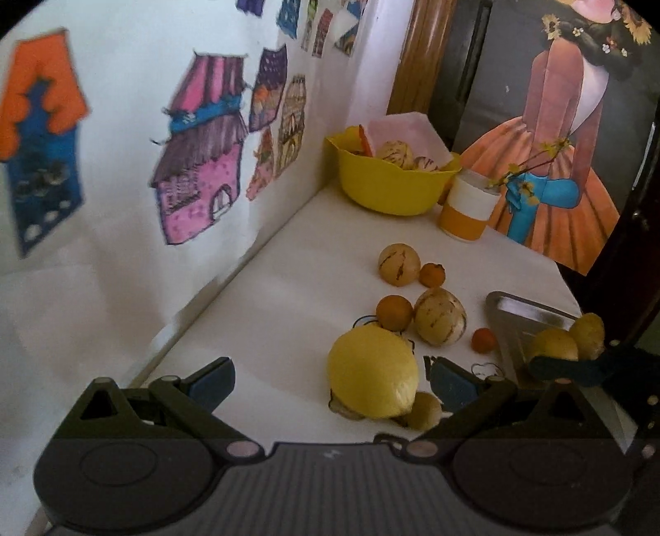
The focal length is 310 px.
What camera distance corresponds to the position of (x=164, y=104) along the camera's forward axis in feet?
0.35

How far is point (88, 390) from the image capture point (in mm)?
70

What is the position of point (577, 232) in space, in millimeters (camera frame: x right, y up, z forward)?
(733, 160, 683)

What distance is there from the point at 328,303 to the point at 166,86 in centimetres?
21.5

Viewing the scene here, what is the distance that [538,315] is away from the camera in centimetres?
32.2

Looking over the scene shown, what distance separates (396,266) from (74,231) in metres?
0.27

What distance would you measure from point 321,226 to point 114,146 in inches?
12.04

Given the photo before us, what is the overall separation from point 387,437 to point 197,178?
0.648ft

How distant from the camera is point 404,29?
1.307ft

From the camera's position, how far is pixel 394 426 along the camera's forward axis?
18.6 centimetres

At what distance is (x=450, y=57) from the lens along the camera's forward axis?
21.77 inches

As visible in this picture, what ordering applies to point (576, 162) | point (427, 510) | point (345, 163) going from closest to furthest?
point (427, 510)
point (345, 163)
point (576, 162)

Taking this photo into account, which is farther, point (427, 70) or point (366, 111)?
point (366, 111)

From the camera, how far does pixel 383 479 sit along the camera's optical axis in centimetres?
4.9

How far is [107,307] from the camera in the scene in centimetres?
11.6

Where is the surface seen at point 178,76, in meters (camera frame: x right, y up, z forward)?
(-0.071, 0.098, 0.104)

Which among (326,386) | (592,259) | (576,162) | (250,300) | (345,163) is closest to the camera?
(326,386)

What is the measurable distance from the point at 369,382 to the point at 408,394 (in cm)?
2.6

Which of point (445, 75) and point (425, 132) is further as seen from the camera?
point (445, 75)

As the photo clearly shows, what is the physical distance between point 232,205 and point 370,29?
0.48 metres

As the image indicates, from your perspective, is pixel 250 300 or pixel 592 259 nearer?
pixel 250 300

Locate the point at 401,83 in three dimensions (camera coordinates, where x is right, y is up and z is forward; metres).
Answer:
(0.128, 0.368, 0.458)

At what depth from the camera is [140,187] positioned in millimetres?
119
